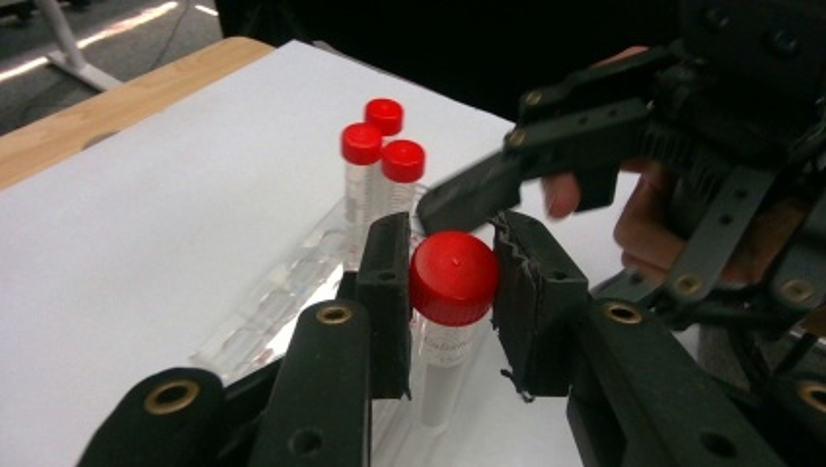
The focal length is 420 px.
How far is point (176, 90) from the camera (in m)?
0.464
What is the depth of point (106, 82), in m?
1.410
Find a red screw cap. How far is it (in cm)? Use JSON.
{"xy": [359, 135], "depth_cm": 20.4}
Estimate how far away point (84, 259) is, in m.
0.286
